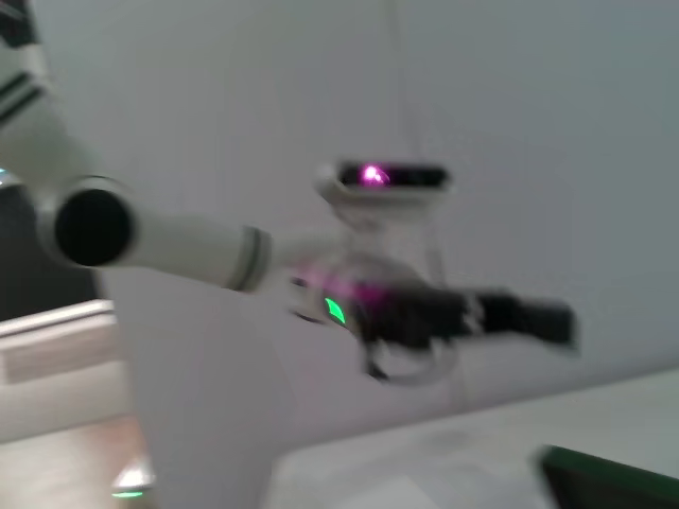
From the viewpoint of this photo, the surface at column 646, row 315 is 83 cm away.
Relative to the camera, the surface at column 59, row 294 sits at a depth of 481 cm.
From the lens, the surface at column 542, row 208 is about 80 cm away.
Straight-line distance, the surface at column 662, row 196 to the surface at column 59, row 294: 474 cm.
